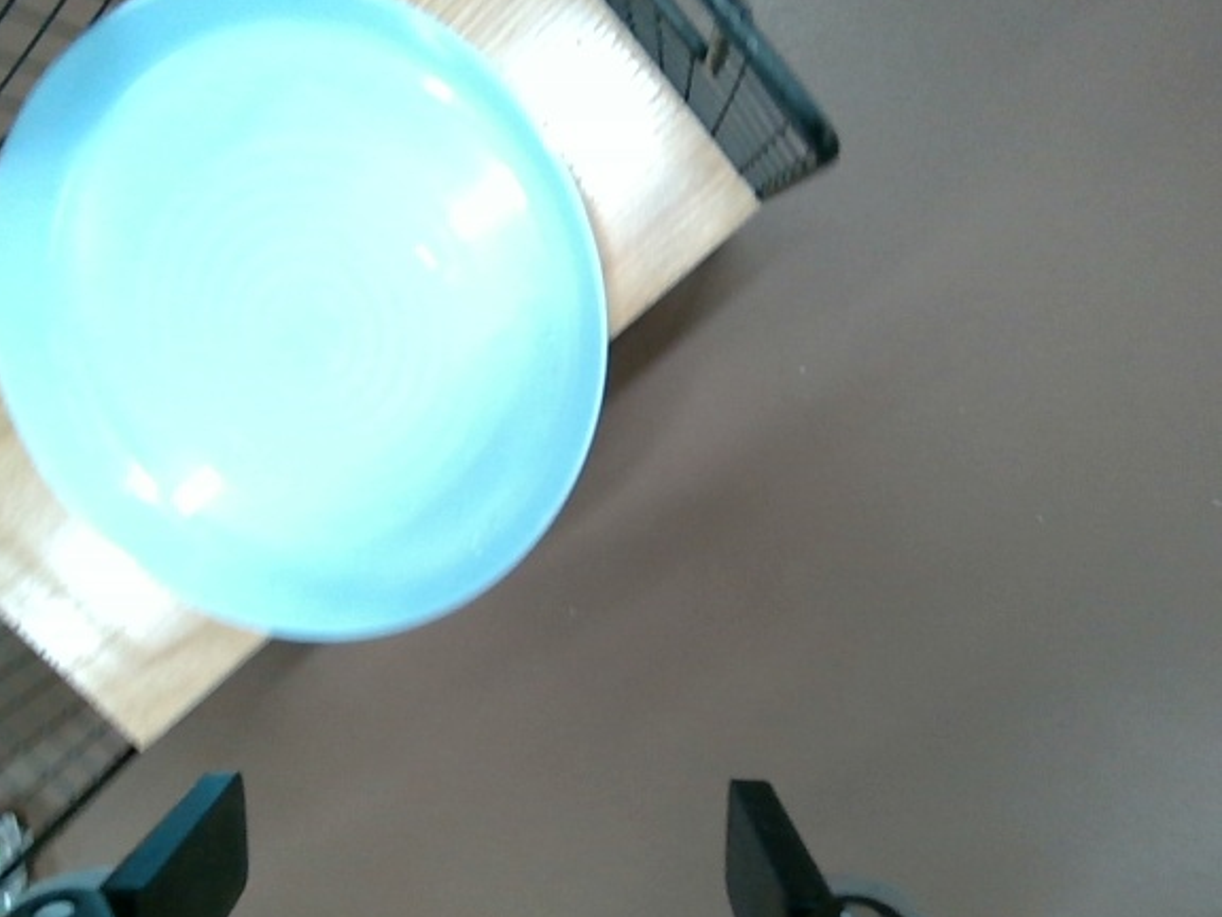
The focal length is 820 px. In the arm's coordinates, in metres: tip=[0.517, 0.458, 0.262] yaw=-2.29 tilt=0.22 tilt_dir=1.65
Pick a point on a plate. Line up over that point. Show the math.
Plate: pixel (291, 308)
Spot straight below the gripper: (601, 478)
Error right in the image ≈ -0.083 m
Error up in the image ≈ 0.091 m
Image right, in the arm's axes = (cos(yaw), sin(yaw)) = (cos(-2.29), sin(-2.29)) = (-0.659, -0.752)
Image up, in the arm's axes = (-sin(yaw), cos(yaw)) = (0.752, -0.659)
Move = error right × image right + error up × image up = -0.083 × (-0.659, -0.752) + 0.091 × (0.752, -0.659) = (0.123, 0.002) m
Goal = tip + move = (0.517, 0.458) + (0.123, 0.002) = (0.640, 0.460) m
Distance to move = √(0.123² + 0.002²) = 0.123 m
Lined up to begin with (within 0.02 m)? 0.123 ≥ 0.02, so no
